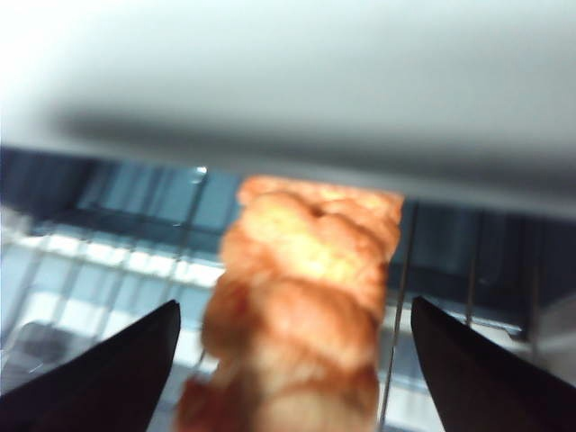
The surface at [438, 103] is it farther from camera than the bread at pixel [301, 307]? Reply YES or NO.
NO.

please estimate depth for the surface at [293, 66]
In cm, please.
About 8.4 cm.

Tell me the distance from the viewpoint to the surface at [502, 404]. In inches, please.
About 3.0 in.

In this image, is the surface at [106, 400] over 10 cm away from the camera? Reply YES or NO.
NO.

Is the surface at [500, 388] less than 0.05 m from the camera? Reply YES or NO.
NO.

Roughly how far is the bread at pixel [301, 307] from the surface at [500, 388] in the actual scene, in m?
About 0.047 m.

